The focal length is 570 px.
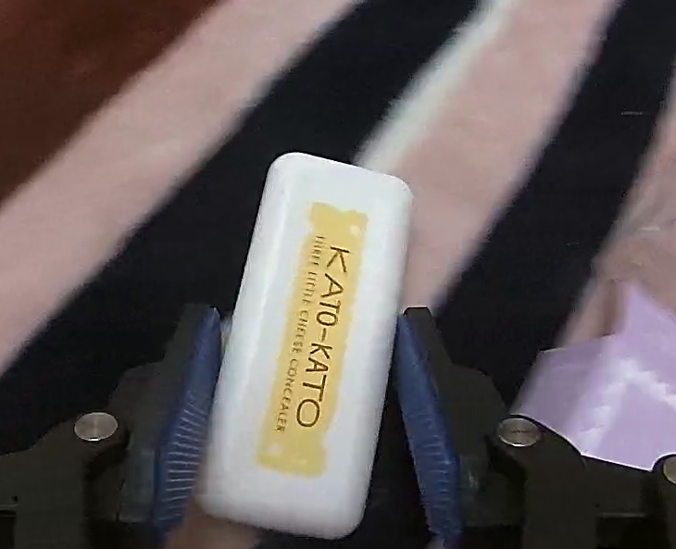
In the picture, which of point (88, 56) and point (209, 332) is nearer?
point (209, 332)

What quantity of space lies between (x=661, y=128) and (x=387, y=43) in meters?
0.090

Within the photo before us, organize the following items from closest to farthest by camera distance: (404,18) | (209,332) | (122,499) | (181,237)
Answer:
(122,499)
(209,332)
(181,237)
(404,18)

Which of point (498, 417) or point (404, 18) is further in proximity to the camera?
point (404, 18)

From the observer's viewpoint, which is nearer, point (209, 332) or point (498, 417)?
point (498, 417)

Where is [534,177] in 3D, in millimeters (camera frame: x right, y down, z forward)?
(52, -24, 144)

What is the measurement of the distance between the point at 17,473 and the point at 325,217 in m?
0.080

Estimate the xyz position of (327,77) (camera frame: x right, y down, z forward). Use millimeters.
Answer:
(-3, -53, 148)

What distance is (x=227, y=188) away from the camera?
13.6 centimetres

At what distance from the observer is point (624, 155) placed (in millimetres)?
148

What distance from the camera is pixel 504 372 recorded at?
12.8 centimetres

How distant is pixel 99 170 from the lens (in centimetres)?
13.4

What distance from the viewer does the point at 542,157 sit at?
14.6 centimetres

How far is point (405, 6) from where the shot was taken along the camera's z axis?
159 millimetres

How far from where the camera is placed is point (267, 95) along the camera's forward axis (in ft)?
0.476

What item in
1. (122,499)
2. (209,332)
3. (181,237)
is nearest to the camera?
(122,499)

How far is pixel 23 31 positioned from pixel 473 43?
14.0cm

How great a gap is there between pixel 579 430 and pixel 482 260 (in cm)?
5.1

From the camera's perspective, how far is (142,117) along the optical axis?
140 millimetres

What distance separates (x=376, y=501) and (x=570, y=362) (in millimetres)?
51

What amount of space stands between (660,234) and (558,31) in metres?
0.079

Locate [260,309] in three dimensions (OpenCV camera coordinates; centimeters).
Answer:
(-1.6, 0.7, 11.6)

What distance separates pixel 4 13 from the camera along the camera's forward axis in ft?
0.488
